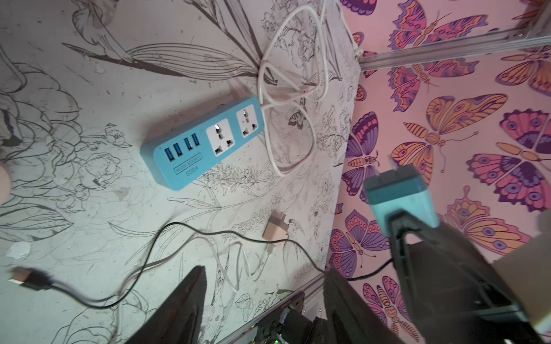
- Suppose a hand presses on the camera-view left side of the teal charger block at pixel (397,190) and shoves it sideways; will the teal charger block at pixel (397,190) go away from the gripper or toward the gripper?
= away from the gripper
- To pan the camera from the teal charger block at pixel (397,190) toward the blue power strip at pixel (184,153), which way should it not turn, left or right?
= right
